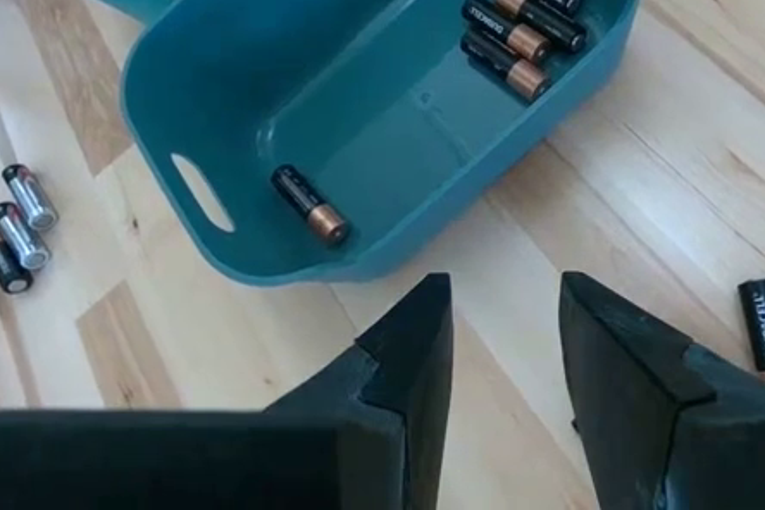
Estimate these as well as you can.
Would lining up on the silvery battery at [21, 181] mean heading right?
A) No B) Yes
A)

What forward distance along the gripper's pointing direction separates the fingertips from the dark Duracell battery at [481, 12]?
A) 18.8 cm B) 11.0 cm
A)

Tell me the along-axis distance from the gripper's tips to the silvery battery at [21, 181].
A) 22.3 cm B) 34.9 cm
A)

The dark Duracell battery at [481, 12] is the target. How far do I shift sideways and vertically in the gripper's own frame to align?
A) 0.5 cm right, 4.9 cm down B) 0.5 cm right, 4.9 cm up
B)

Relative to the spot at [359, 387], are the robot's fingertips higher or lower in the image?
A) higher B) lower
A)

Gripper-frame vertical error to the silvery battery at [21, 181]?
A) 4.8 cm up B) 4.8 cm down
B)

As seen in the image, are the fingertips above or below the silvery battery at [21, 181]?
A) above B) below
B)

